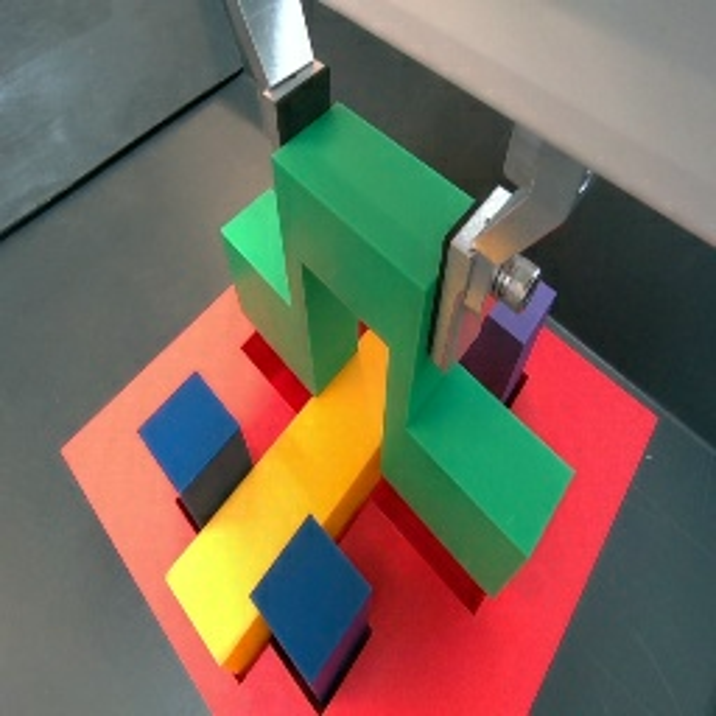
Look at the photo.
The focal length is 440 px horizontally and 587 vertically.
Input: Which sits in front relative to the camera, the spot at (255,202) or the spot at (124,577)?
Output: The spot at (255,202).
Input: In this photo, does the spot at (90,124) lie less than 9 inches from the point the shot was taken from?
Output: No.
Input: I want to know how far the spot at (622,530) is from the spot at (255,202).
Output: ~10.1 inches.
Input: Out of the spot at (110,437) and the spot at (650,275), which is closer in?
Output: The spot at (110,437).
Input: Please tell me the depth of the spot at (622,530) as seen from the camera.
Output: ~10.4 inches.
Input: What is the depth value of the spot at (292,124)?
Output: ~5.5 inches.
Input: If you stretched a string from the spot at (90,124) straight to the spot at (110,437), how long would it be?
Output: ~11.0 inches.
